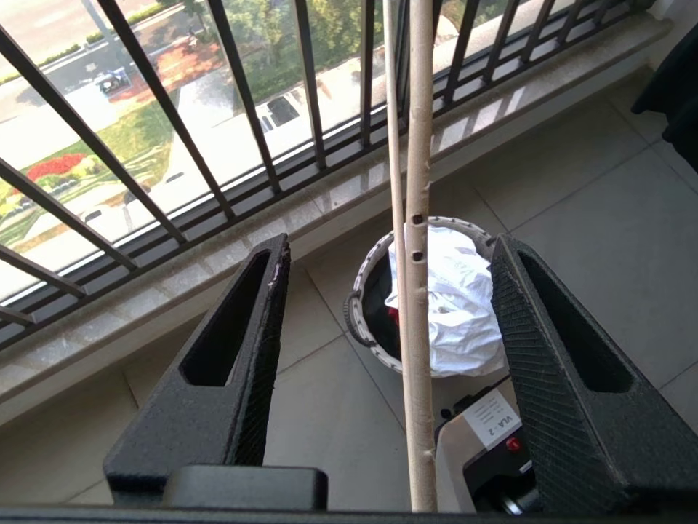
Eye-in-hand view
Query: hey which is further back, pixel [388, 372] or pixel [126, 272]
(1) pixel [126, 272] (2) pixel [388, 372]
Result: (2)
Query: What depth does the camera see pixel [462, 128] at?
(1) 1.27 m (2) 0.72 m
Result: (1)
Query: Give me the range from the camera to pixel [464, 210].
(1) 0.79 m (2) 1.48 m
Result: (2)
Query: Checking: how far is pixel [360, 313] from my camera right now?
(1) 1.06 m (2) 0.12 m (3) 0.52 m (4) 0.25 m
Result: (1)
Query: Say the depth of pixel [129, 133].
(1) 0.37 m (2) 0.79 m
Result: (2)
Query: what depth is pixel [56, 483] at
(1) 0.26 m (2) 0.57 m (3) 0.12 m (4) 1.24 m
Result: (4)
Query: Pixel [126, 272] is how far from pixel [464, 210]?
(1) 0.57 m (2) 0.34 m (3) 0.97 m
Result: (3)
